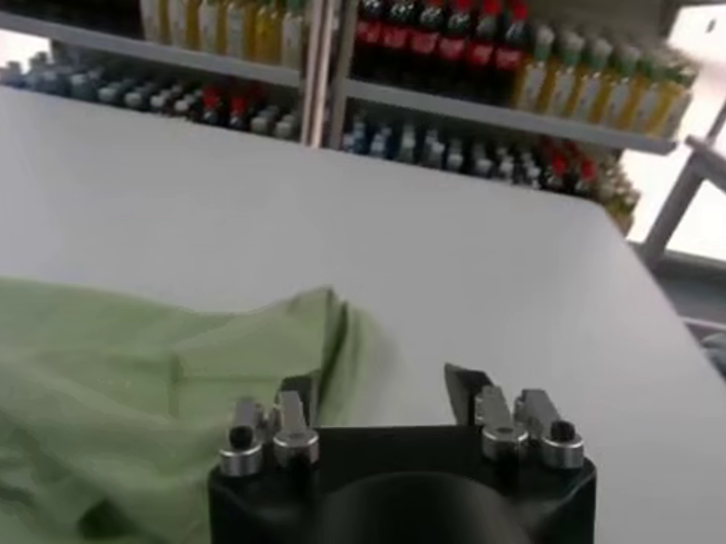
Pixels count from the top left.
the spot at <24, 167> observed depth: 0.49 meters
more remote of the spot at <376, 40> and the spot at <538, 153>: The spot at <538, 153>
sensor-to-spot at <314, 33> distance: 1.12 meters
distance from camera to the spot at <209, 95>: 1.37 meters
